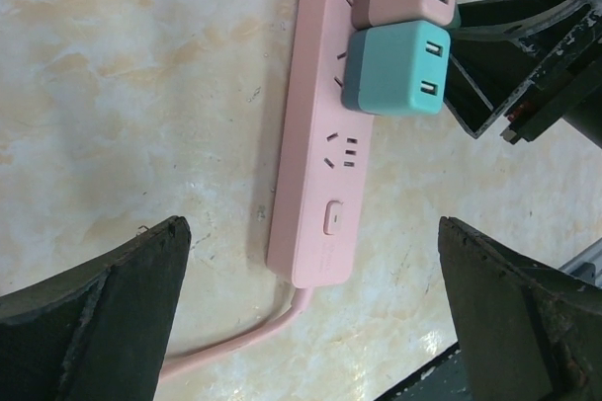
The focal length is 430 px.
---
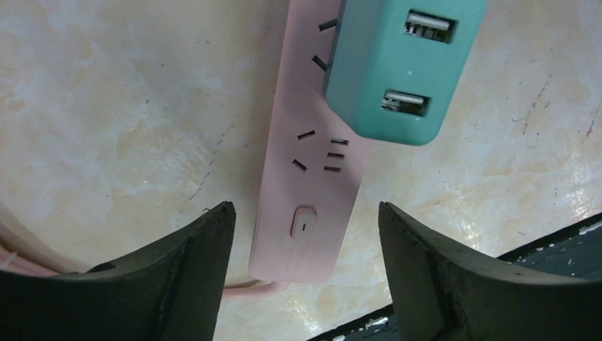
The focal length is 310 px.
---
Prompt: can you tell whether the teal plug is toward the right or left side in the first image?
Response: right

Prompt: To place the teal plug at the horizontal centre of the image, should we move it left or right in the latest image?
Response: left

